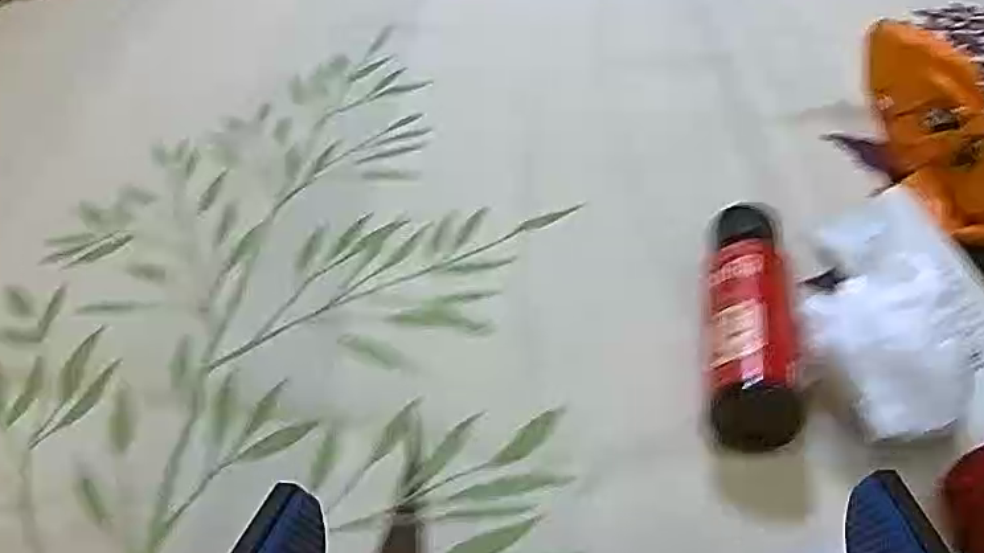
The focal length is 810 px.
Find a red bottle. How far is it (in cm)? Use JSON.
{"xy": [753, 353], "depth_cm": 17.9}
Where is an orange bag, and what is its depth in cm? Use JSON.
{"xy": [980, 168], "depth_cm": 21.3}
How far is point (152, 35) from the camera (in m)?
0.34
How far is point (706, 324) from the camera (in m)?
0.20
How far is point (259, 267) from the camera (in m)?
0.23
